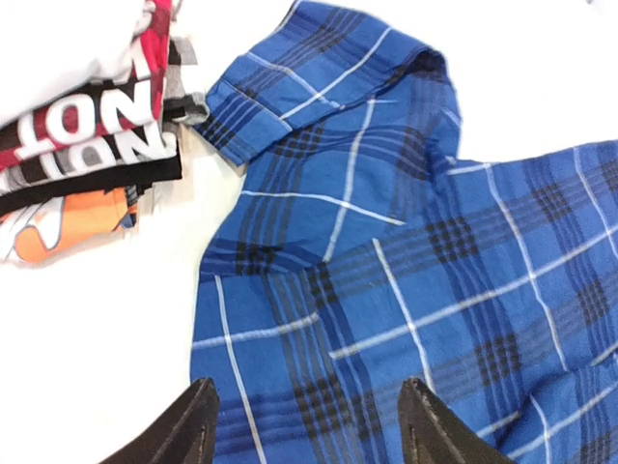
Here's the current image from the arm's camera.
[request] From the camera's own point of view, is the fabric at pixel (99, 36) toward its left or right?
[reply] left
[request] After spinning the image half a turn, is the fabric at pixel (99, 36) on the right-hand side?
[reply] yes
